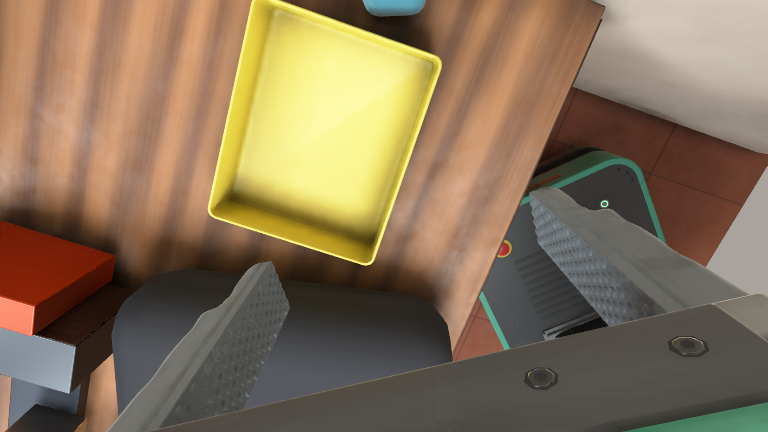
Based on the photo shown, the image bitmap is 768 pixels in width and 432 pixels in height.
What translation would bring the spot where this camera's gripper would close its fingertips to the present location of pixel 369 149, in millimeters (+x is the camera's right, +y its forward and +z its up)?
(-24, 295, 89)

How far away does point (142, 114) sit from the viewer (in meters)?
0.480

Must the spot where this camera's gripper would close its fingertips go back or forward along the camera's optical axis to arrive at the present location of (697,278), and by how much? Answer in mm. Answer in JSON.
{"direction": "back", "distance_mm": 93}

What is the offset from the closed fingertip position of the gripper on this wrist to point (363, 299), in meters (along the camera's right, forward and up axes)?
(-0.030, 0.285, -0.075)

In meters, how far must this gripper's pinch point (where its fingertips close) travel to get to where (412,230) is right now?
0.326

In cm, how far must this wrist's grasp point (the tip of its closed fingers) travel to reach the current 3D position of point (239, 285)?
6.7

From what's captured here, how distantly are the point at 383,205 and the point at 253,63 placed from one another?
20.1cm

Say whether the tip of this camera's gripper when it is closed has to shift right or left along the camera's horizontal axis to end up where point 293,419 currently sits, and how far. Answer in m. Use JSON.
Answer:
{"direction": "left", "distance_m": 0.023}

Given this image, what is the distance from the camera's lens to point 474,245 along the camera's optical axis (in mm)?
513

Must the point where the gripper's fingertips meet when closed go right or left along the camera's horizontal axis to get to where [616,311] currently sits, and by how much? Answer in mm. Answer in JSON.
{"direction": "right", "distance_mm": 52}

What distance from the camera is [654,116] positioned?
121.1 centimetres

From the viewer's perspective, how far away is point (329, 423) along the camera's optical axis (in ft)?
0.221

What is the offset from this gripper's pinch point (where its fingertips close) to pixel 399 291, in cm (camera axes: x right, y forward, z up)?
(1.1, 34.9, -7.7)

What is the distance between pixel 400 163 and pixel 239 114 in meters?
0.175

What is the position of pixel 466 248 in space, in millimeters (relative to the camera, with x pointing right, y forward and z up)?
(97, 514, -38)

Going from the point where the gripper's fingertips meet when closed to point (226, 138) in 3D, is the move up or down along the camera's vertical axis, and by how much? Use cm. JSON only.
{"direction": "up", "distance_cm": 9.2}

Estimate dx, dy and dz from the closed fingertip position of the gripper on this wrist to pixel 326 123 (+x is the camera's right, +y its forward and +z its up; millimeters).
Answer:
(-71, 288, 116)

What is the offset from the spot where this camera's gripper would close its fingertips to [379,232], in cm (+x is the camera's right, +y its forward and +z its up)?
(-1.3, 28.6, -0.2)

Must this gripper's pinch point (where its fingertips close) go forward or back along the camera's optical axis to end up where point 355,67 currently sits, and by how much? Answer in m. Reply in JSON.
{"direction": "forward", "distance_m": 0.270}

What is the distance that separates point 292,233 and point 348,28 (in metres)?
0.214
